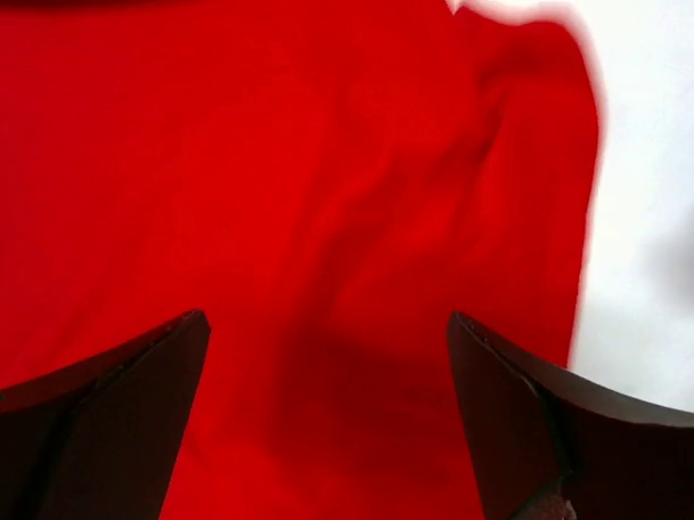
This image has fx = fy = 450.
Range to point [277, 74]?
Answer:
In this image, the depth of point [277, 74] is roughly 23.2 cm.
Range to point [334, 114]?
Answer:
In this image, the depth of point [334, 114] is roughly 22.7 cm.
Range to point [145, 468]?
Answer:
In this image, the depth of point [145, 468] is roughly 10.2 cm.
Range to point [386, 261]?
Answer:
In this image, the depth of point [386, 261] is roughly 22.5 cm.
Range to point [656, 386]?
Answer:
In this image, the depth of point [656, 386] is roughly 20.8 cm.
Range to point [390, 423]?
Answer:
In this image, the depth of point [390, 423] is roughly 22.9 cm.
